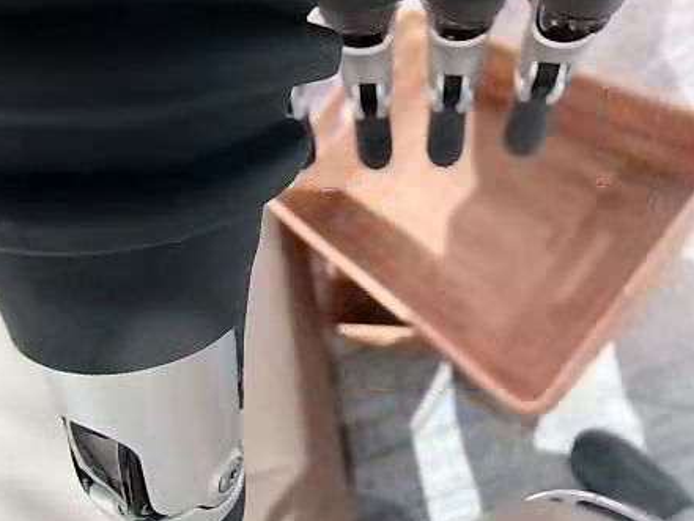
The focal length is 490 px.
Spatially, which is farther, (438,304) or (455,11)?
(438,304)

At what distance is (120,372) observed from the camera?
0.066m

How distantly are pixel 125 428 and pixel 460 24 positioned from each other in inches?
4.86

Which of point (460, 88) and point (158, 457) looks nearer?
point (158, 457)

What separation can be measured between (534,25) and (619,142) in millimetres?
411

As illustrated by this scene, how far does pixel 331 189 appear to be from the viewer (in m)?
0.657

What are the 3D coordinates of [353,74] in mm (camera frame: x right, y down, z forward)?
(2, -56, 155)

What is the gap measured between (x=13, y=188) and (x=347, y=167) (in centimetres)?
61.8

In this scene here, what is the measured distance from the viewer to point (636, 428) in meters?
0.547

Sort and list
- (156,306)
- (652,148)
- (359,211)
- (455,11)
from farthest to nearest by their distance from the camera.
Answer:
1. (359,211)
2. (652,148)
3. (455,11)
4. (156,306)

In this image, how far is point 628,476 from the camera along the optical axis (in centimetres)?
51.2

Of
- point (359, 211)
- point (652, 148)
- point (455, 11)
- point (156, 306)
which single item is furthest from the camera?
point (359, 211)

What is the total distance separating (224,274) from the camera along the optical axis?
0.068 m

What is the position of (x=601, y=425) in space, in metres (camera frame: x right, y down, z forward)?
(0.300, 0.194, 0.562)

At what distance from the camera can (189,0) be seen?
50 mm

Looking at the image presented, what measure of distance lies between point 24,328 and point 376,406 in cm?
64.4

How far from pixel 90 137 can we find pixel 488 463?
63.6 cm

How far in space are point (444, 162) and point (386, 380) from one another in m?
0.530

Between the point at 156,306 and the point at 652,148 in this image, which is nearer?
the point at 156,306

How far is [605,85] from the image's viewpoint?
1.454ft

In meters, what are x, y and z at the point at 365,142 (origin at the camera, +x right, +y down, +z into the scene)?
(0.007, -0.043, 0.186)

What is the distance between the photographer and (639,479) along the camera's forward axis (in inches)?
19.99

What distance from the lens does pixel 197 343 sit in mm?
69
